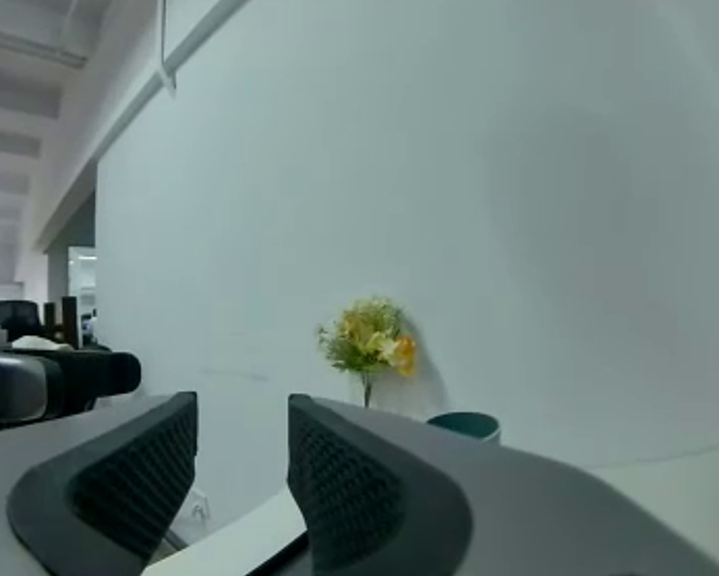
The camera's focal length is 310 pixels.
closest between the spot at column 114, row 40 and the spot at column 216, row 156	spot at column 216, row 156
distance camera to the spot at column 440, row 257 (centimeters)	58.7
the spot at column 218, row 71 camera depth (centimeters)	83.0
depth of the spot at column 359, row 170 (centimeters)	64.4
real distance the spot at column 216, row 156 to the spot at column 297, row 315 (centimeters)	57.1
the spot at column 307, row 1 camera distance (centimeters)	65.4
